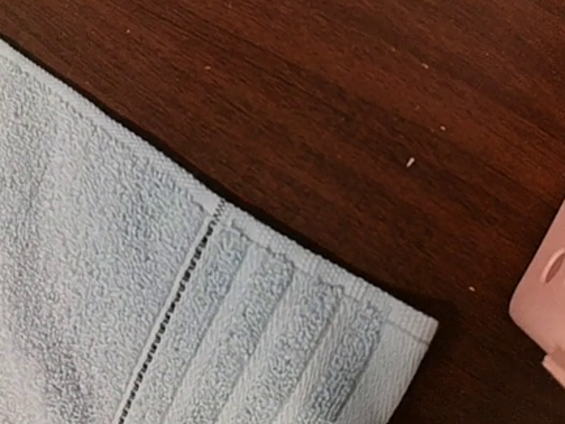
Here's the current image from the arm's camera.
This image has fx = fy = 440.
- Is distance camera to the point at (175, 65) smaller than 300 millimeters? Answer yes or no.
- Yes
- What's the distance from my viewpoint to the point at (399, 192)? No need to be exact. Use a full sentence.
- The depth of the point at (399, 192) is 11 centimeters.
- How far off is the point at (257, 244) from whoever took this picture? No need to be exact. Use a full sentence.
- From the viewpoint of this photo, the point at (257, 244) is 12 centimeters away.
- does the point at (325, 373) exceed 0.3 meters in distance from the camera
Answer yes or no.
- No
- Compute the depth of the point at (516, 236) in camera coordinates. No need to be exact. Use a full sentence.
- The point at (516, 236) appears at a camera distance of 11 centimeters.
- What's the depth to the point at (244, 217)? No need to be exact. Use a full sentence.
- The point at (244, 217) has a depth from the camera of 12 centimeters.
